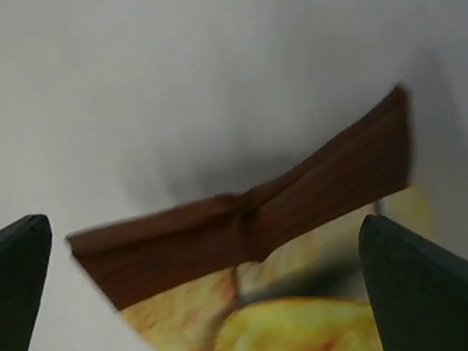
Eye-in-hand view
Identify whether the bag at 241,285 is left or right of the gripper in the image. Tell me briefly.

Right for the bag at 241,285.

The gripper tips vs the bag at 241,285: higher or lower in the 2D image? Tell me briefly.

The gripper tips are higher in the 2D image.

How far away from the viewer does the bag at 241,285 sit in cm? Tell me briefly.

Roughly 22.1 cm from the viewpoint.

